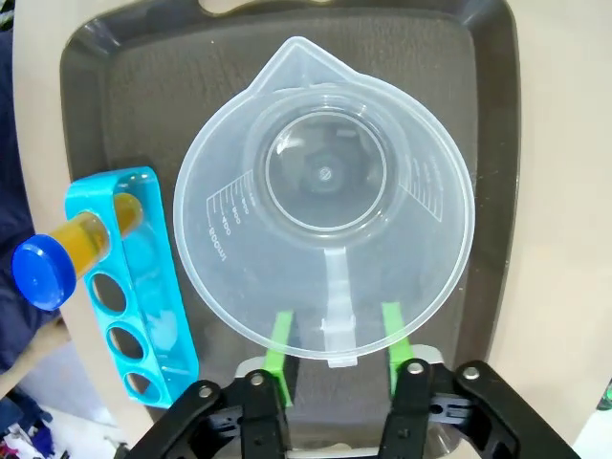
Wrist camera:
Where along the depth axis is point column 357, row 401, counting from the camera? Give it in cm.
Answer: I'd say 27.7 centimetres.
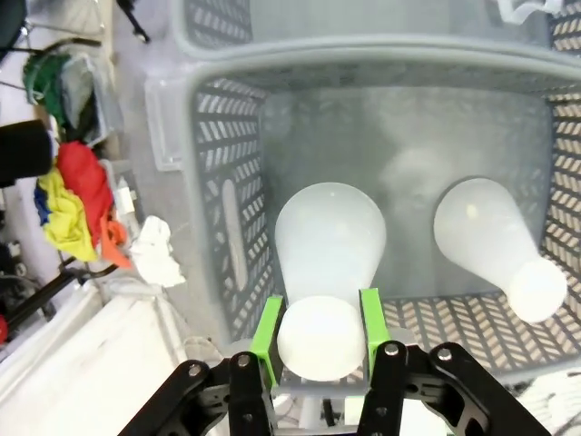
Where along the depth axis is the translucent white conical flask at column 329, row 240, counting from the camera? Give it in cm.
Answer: I'd say 18.4 centimetres.
